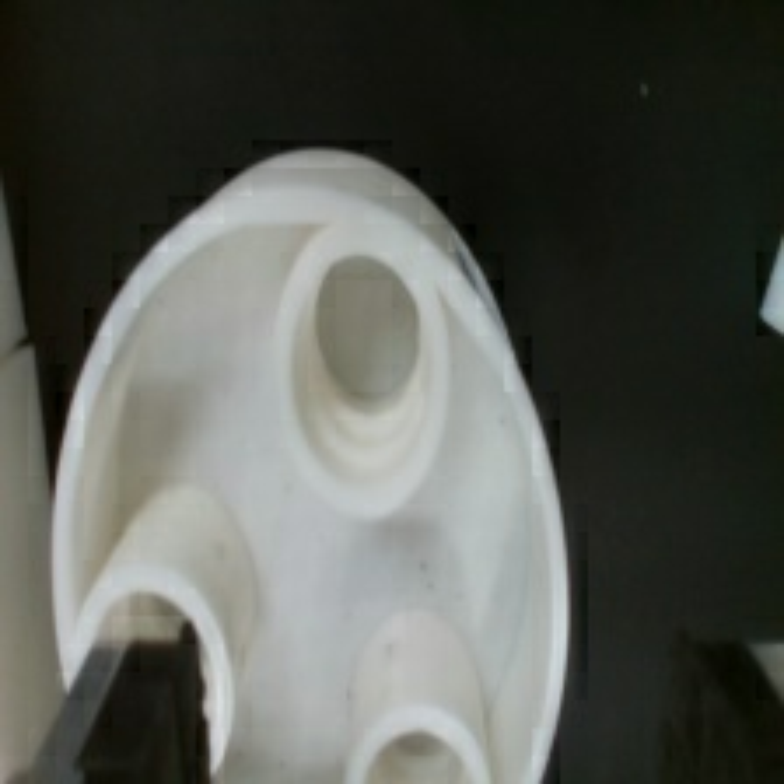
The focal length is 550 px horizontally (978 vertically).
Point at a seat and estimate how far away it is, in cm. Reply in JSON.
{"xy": [316, 526], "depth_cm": 12.7}
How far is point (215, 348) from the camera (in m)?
0.119
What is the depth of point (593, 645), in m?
0.145
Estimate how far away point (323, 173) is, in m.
0.107
